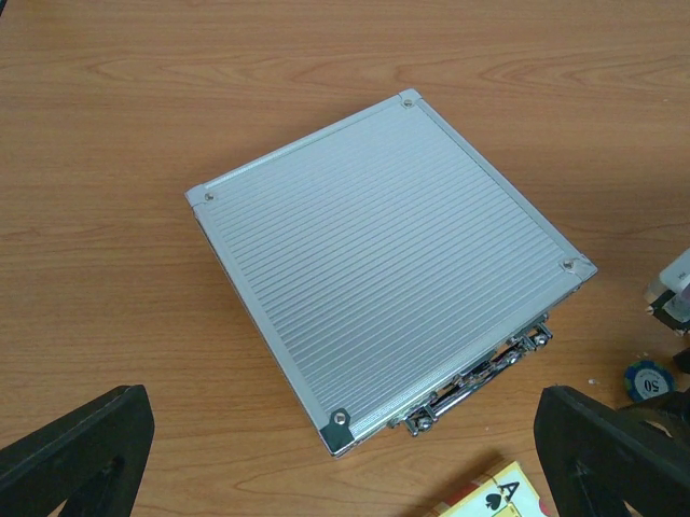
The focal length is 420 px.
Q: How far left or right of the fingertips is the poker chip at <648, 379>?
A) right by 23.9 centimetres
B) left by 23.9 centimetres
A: A
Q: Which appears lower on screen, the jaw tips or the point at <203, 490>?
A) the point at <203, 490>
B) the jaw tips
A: A
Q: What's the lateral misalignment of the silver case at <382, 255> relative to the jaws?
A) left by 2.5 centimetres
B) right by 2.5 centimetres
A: B
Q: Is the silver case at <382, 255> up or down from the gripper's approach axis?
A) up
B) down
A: B
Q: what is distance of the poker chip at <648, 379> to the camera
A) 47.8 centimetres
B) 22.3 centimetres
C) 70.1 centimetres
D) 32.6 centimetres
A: D
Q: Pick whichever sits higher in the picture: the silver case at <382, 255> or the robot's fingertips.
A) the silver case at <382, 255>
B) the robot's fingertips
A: A
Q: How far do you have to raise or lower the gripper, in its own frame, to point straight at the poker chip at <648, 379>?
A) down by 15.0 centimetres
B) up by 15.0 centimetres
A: A
